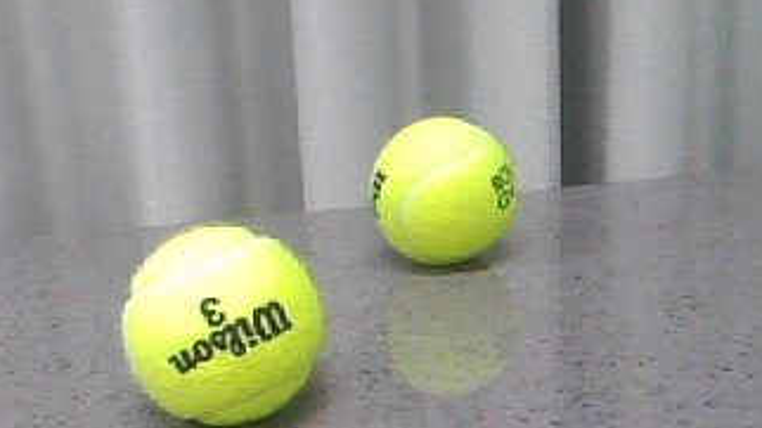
The physical width of the Wilson tennis ball at (225,327) comes out to 6.7 cm.
Seen from the camera, the Wilson tennis ball at (225,327) lies at a depth of 36.5 cm.
